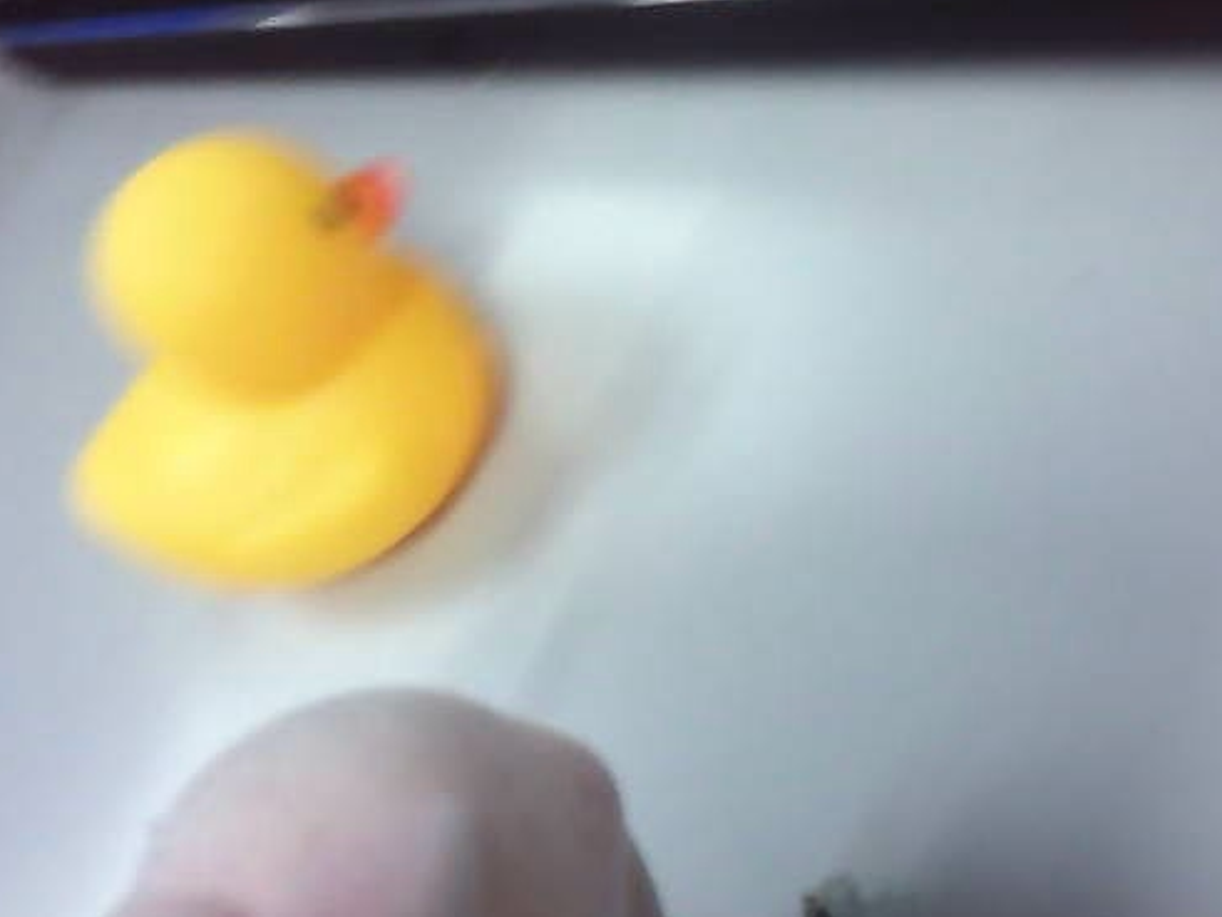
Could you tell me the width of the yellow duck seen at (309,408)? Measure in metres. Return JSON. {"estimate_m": 0.038}
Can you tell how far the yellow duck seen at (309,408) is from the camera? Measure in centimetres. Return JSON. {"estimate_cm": 12.3}
